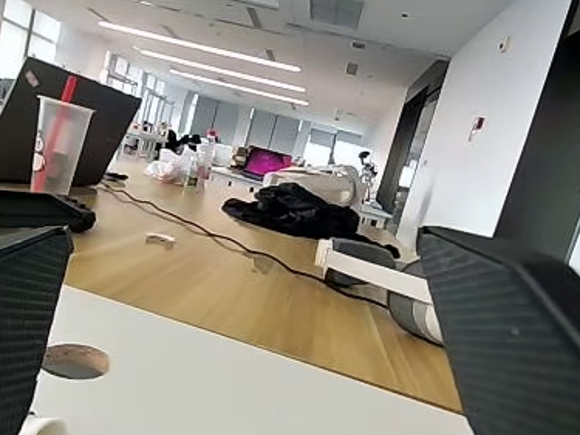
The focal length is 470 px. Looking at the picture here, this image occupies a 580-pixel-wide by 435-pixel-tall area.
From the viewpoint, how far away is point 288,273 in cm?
73.2

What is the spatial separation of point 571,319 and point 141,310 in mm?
410

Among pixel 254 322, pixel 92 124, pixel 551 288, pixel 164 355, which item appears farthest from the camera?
pixel 92 124

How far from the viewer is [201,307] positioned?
49.3 centimetres

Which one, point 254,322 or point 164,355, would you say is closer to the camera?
point 164,355

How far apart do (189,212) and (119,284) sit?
1.733ft

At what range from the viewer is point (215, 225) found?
0.96 m

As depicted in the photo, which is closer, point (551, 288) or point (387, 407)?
point (551, 288)

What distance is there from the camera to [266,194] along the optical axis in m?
1.35

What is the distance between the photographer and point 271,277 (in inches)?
26.69

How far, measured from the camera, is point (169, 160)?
148.5 cm

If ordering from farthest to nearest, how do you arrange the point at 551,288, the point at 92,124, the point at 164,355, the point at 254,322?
the point at 92,124, the point at 254,322, the point at 164,355, the point at 551,288

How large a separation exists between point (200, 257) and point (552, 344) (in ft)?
2.11

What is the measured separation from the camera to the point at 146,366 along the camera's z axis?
34.0 centimetres

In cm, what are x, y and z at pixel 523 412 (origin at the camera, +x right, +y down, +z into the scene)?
(3.3, 2.8, 7.0)

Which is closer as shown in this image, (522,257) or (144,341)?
(522,257)

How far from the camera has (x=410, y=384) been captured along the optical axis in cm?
44.7

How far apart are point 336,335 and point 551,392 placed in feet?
1.56

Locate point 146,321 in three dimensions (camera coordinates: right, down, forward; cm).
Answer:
(-12.8, 9.2, 40.9)

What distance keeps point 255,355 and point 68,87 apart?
57.2 centimetres

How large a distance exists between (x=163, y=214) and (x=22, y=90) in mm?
329

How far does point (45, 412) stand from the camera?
0.26m

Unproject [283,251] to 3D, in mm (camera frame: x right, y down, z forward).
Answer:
(-13, 64, 879)
